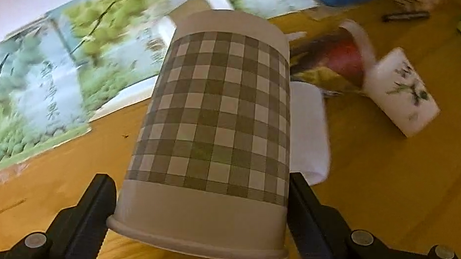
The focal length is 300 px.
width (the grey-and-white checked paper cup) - 5.0 cm
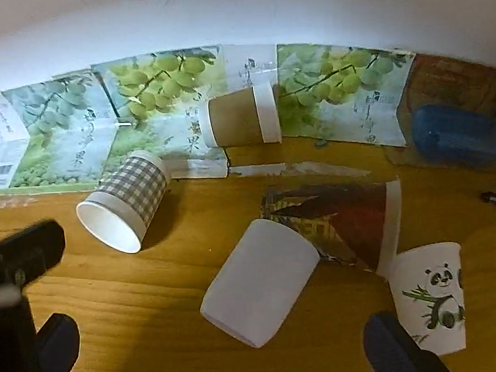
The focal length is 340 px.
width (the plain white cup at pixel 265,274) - 6.1 cm
